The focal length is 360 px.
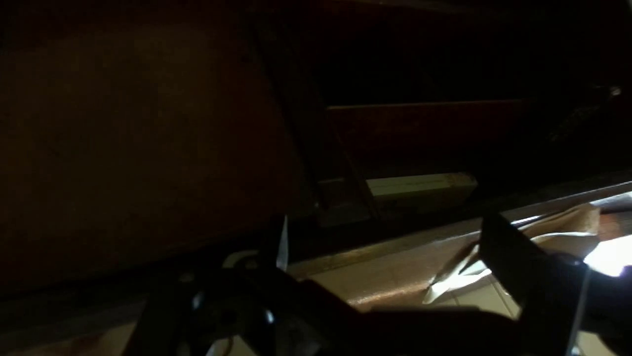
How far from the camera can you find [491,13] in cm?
43.2

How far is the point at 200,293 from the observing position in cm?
10.1

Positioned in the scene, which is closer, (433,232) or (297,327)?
(297,327)

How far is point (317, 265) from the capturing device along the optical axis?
18.8 cm

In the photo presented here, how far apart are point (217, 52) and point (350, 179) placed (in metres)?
0.136

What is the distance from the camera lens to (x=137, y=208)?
17.7 centimetres

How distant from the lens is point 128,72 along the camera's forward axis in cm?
22.9

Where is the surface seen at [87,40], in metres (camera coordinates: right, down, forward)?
(-0.150, -0.091, 0.236)

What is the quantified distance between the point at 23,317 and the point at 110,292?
0.030 m

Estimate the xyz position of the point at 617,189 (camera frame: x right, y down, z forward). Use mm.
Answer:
(250, 7, 303)

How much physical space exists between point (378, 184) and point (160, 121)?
23.1cm

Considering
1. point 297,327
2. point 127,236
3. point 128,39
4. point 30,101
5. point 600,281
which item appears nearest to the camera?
point 297,327

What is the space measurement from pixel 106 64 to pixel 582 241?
0.364 metres

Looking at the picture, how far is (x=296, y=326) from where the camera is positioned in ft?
0.289

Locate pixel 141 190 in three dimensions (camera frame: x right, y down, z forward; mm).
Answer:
(-90, 5, 183)

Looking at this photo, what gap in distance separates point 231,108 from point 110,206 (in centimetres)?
9.5

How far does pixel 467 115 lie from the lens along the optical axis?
34.6cm

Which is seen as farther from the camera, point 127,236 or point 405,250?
point 405,250

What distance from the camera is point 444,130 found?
0.353 metres

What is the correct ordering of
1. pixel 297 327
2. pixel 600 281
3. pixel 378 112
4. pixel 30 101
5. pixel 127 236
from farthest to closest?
pixel 378 112 > pixel 30 101 > pixel 127 236 > pixel 600 281 > pixel 297 327

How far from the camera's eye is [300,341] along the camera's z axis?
0.100m

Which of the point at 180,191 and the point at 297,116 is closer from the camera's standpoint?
the point at 180,191

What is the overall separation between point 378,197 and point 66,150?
10.65 inches
